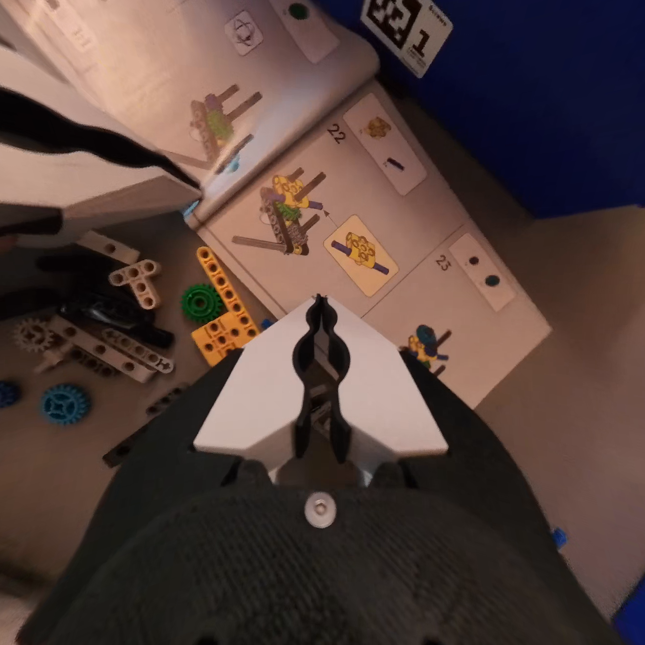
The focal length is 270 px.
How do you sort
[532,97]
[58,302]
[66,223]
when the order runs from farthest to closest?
[58,302], [532,97], [66,223]

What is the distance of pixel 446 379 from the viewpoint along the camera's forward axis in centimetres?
17.4

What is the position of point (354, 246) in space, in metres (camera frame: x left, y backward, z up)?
(-0.018, -0.156, 0.044)

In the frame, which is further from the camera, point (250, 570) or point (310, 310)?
point (310, 310)

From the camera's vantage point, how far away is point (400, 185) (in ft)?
0.512

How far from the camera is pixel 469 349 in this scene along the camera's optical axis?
0.572 feet

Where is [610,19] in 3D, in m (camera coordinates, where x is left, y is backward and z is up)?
(-0.086, -0.081, 0.090)

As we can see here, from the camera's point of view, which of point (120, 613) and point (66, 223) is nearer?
point (120, 613)

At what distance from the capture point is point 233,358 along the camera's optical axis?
0.090 metres

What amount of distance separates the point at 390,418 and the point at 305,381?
0.099 m

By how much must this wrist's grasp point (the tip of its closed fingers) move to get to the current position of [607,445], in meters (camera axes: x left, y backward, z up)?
(-0.213, -0.049, -0.106)

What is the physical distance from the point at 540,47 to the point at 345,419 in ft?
0.480

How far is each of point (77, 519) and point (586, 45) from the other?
1.020ft

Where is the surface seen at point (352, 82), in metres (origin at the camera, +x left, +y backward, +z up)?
(-0.016, -0.144, 0.128)

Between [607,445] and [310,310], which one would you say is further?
[607,445]

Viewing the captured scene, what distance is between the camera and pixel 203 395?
7.7cm

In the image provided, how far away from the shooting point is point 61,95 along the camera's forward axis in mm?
96

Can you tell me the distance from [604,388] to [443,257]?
0.160 m

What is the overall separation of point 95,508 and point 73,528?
0.017 metres

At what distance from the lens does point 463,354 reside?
0.571ft

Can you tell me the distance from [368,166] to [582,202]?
113 mm

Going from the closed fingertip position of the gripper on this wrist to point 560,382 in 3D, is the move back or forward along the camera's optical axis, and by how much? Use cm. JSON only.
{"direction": "forward", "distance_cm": 3.8}

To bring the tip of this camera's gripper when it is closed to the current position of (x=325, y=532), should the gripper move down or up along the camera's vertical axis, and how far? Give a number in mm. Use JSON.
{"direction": "down", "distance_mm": 51}

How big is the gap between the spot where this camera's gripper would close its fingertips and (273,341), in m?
0.061

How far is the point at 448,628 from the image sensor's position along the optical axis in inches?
1.48

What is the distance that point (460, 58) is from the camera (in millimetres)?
119

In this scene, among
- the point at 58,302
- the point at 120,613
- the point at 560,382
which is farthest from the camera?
the point at 560,382
